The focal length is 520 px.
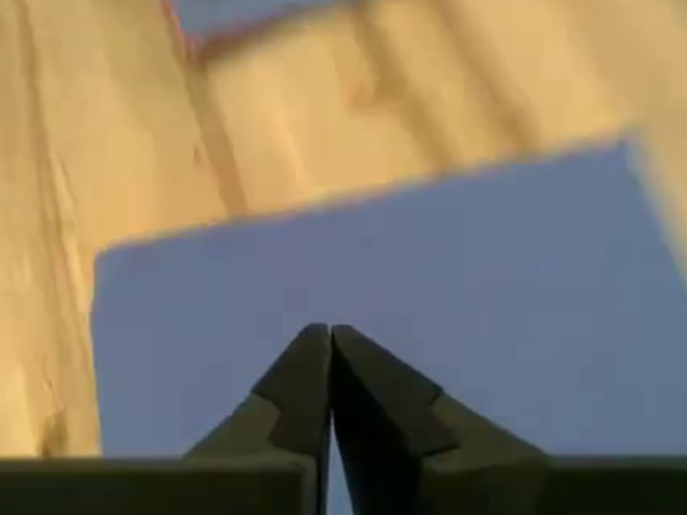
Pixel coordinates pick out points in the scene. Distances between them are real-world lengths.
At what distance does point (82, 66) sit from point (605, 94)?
12.47 inches

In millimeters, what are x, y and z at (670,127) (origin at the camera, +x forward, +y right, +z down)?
(301, 172, -69)

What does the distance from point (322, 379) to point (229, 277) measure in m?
0.204

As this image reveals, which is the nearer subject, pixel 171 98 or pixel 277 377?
pixel 277 377

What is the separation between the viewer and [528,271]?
0.274m

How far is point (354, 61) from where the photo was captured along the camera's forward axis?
0.323 meters

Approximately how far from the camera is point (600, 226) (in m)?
0.282

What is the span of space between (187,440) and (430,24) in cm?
27.7

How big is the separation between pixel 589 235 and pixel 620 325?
47mm

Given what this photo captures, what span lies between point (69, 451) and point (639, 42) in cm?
38.3

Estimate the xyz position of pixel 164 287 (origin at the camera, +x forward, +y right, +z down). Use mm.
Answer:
(274, -97, 16)

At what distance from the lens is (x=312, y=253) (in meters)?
0.279

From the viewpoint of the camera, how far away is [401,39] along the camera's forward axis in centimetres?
32.7

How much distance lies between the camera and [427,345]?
0.261 m

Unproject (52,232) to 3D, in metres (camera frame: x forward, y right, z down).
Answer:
(0.287, -0.169, -0.015)

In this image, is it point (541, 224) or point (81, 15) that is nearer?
point (541, 224)

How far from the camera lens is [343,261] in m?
0.277

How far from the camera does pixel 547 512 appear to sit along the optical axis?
38 mm

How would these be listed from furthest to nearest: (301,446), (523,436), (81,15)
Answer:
1. (81,15)
2. (523,436)
3. (301,446)

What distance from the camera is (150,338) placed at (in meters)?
0.264

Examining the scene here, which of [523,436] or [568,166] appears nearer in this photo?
[523,436]

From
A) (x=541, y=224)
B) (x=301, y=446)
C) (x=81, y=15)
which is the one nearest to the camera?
(x=301, y=446)

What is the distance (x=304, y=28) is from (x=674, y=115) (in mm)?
214
